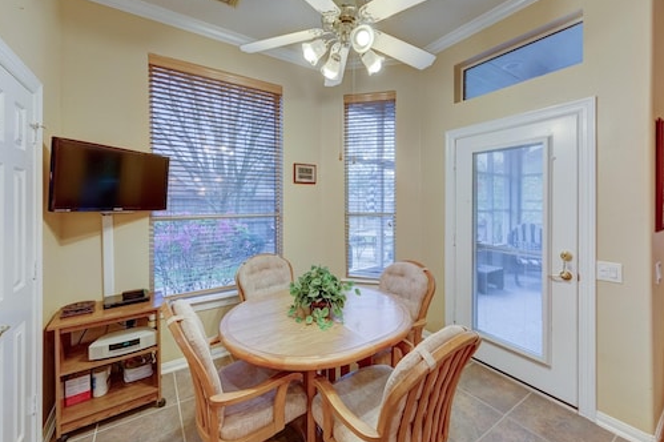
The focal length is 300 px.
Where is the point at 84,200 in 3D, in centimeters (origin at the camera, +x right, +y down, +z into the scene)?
(-160, -14, 196)

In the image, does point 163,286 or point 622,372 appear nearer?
point 622,372

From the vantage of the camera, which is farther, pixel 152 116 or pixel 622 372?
pixel 152 116

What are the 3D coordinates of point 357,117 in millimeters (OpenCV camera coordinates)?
(280, -1149, 3314)

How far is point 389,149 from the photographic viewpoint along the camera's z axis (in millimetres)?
3272

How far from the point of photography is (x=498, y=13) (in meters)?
2.42

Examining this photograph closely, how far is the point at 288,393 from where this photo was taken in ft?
5.34

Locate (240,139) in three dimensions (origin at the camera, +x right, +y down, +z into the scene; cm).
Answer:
(-89, -80, 293)

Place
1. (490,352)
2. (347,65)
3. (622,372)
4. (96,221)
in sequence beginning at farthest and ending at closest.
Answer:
(347,65) → (490,352) → (96,221) → (622,372)

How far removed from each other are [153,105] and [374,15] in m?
1.97

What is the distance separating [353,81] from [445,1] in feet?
3.90

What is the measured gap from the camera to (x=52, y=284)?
6.64ft

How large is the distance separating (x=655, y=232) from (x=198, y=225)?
3322 mm

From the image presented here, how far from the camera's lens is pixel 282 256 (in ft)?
10.4

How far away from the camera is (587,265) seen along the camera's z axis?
2.04m

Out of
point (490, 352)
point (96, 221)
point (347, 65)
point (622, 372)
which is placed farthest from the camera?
point (347, 65)

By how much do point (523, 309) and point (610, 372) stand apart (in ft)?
1.95

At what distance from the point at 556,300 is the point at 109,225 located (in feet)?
11.0

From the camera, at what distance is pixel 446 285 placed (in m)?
3.00

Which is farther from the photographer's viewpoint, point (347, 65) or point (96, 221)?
point (347, 65)

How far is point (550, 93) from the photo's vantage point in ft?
7.09

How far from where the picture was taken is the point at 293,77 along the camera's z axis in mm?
3172

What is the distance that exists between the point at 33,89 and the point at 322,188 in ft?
7.70
